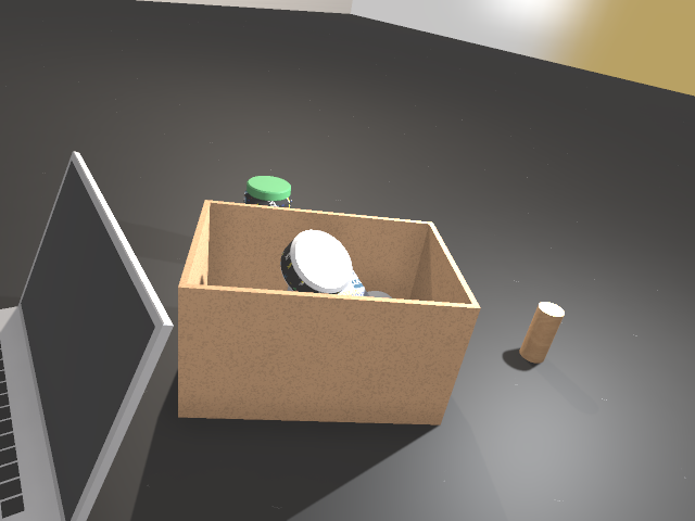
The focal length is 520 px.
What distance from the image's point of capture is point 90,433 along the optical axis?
427mm

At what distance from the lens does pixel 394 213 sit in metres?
1.15

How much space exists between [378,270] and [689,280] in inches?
29.60

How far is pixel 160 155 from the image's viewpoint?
1.22m

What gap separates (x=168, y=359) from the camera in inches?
25.35

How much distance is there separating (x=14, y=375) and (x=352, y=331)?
1.221ft

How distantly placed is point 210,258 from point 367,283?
21.9 centimetres

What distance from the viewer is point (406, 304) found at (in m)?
0.53

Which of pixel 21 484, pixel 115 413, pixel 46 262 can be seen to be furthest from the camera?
pixel 46 262

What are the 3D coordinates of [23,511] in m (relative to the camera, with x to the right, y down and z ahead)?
(-0.274, 0.213, 0.443)

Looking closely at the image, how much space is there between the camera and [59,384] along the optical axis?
1.650 ft

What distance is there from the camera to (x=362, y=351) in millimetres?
550

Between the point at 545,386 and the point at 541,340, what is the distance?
0.211 feet

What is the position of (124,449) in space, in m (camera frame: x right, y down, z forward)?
(-0.223, 0.190, 0.524)

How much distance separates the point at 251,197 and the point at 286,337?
316 mm

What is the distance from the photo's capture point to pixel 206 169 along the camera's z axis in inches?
46.84

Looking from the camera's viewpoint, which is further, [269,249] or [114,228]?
[269,249]

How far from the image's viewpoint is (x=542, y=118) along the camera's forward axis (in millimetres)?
2304

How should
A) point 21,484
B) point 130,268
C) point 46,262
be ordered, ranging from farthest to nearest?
point 46,262
point 21,484
point 130,268

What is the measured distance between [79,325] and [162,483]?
6.67 inches

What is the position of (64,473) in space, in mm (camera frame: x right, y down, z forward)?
(-245, 185, 453)

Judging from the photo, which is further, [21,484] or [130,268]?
[21,484]
